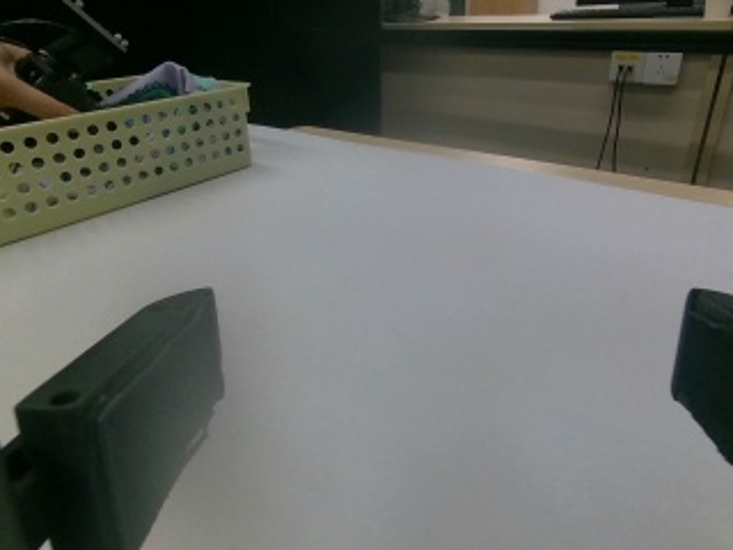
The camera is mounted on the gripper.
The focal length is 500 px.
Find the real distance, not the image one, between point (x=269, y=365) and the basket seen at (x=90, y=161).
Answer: ~28.3cm
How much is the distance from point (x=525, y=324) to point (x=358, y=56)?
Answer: ~130.4cm
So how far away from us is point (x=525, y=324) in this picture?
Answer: ~25.5cm
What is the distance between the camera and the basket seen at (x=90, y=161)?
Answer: ~41.7cm
